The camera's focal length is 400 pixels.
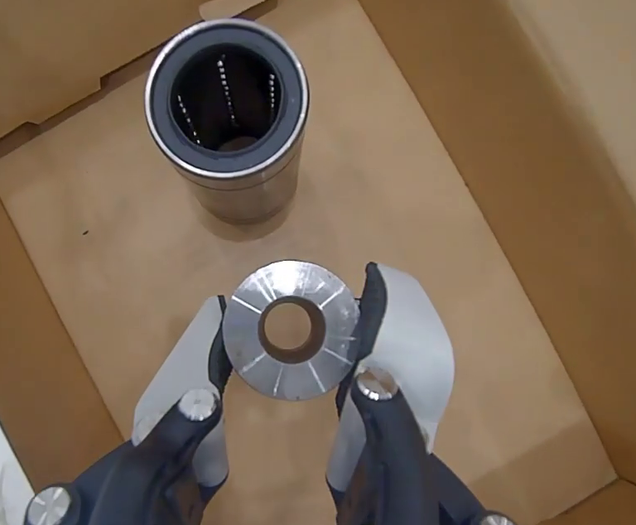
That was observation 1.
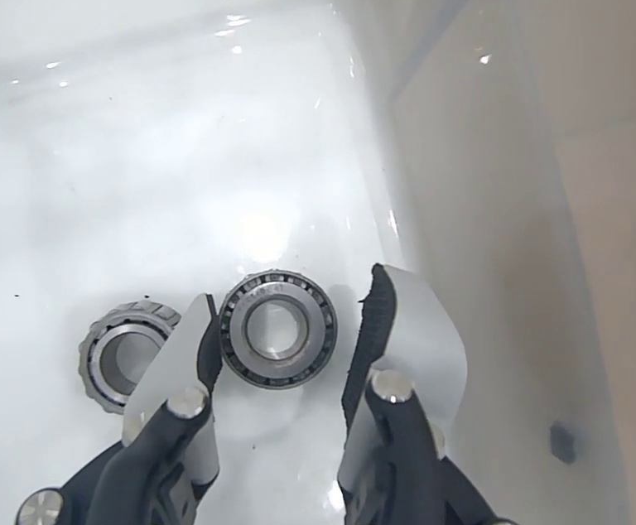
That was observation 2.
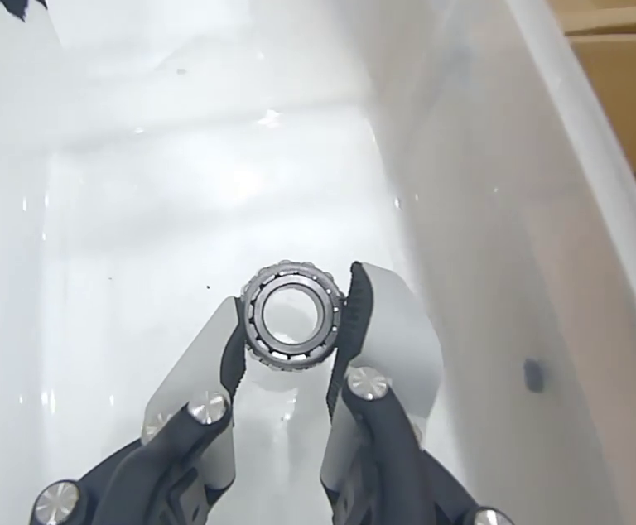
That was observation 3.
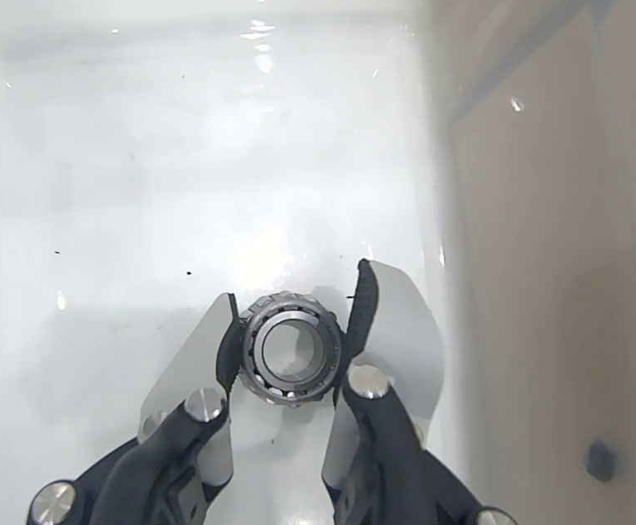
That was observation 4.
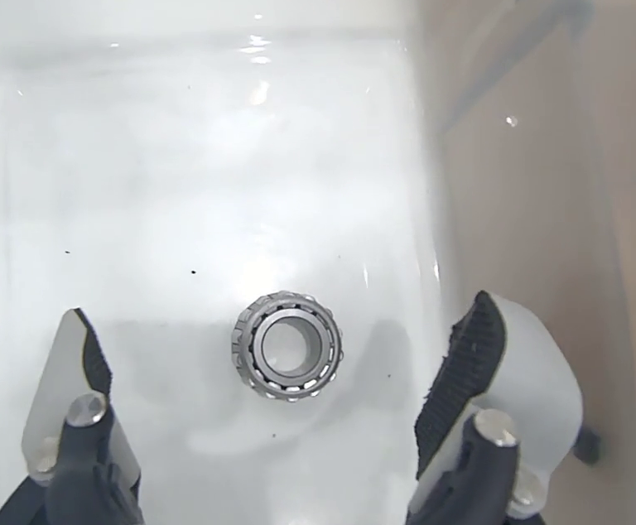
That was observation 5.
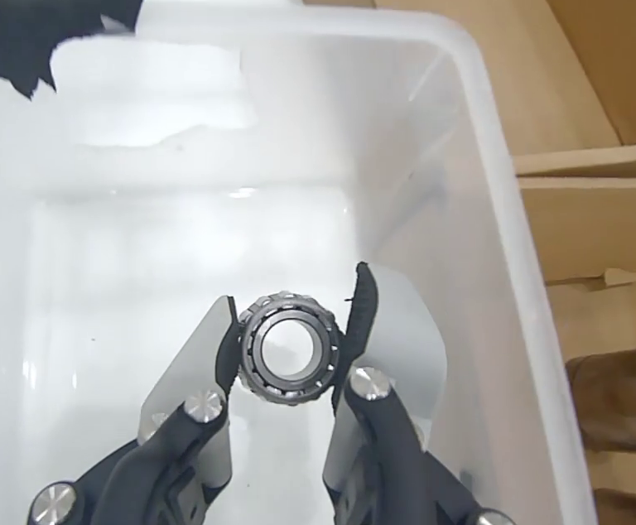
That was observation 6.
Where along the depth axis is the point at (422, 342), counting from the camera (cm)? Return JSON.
{"answer_cm": 9.6}
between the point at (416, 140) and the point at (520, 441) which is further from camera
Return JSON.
{"answer": "point at (416, 140)"}
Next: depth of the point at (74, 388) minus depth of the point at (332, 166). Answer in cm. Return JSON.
{"answer_cm": -4.8}
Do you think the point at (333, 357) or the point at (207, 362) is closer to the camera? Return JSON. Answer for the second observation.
{"answer": "point at (207, 362)"}
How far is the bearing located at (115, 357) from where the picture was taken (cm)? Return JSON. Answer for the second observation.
{"answer_cm": 12.2}
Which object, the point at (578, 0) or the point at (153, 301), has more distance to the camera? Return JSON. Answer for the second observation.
{"answer": "point at (153, 301)"}
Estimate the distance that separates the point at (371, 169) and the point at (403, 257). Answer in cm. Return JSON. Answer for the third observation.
{"answer_cm": 4.9}
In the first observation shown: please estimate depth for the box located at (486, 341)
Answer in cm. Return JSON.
{"answer_cm": 18.5}
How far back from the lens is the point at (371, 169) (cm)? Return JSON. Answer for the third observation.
{"answer_cm": 20.5}
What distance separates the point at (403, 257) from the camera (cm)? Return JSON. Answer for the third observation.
{"answer_cm": 18.8}
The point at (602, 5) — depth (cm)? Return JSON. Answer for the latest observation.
{"answer_cm": 29.2}
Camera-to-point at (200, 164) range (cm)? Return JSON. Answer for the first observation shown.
{"answer_cm": 11.8}
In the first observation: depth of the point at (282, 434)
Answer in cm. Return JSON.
{"answer_cm": 17.7}
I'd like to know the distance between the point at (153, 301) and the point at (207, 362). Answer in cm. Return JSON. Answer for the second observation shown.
{"answer_cm": 4.4}
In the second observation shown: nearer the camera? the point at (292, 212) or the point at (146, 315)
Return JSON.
{"answer": "point at (146, 315)"}
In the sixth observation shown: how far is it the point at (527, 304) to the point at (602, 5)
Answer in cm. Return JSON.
{"answer_cm": 29.1}
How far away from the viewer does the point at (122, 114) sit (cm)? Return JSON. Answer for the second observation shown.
{"answer_cm": 13.7}
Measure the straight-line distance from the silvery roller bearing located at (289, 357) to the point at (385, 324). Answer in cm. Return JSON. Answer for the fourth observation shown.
{"answer_cm": 4.4}
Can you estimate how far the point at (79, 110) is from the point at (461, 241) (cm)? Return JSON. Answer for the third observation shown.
{"answer_cm": 18.1}
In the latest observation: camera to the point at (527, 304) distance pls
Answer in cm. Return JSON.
{"answer_cm": 12.1}
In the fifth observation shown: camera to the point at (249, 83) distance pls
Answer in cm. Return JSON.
{"answer_cm": 15.5}
